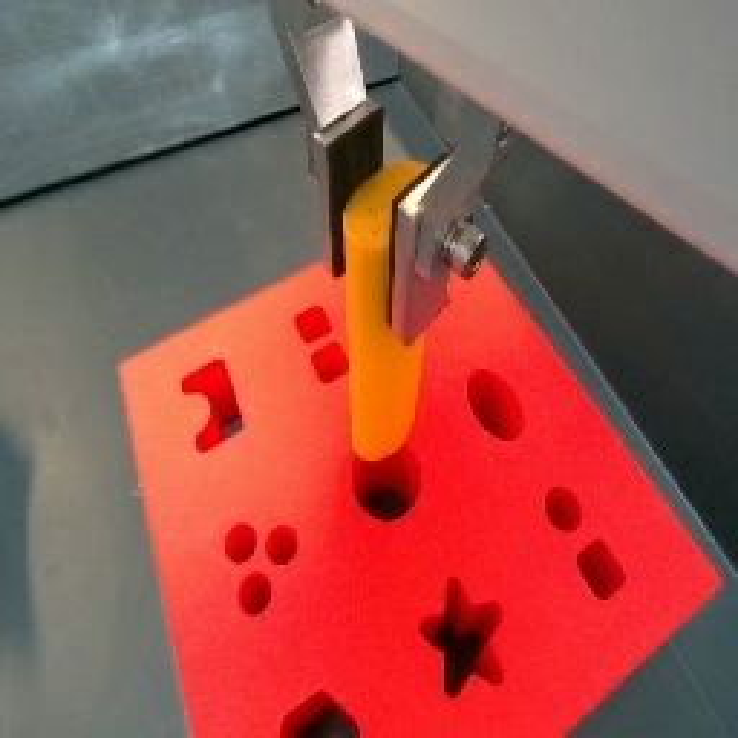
Query: what is distance of the surface at (x=240, y=246) to the camera
Result: approximately 37.6 cm
Query: Need depth of the surface at (x=214, y=252) from the camera.
Result: approximately 37.4 cm
Query: please estimate depth for the surface at (x=148, y=226)
Result: approximately 39.0 cm
